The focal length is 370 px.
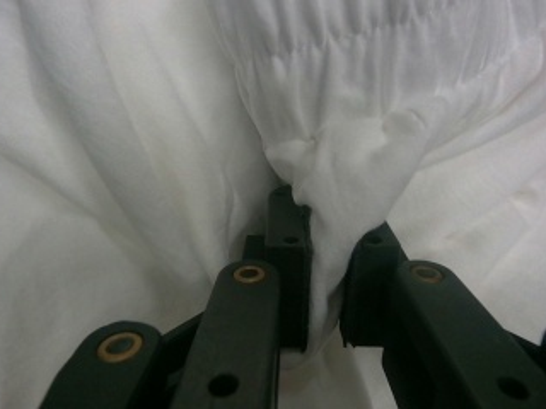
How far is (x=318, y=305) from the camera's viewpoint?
85 mm

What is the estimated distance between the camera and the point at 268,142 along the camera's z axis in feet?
0.351

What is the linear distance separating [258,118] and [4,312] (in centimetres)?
9.0

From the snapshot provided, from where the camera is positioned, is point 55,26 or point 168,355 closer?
point 168,355

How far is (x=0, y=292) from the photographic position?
0.106 meters

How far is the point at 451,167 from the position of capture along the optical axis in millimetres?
130

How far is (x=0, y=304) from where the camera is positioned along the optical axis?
10.5 cm

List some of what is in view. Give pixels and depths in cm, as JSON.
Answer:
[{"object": "garment", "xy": [330, 183], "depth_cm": 9.2}]

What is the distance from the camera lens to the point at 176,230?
0.345ft

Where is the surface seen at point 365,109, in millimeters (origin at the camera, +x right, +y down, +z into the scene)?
(25, -26, 101)

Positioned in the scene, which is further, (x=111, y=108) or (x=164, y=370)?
(x=111, y=108)

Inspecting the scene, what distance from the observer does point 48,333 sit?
10.4 centimetres

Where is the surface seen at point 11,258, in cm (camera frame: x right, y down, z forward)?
(-7.7, 1.6, 10.9)

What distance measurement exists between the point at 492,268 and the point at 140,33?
136 mm

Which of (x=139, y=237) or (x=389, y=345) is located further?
(x=139, y=237)

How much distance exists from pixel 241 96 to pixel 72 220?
0.064 m

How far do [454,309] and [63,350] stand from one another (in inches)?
3.89

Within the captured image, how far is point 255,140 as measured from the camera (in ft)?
0.371
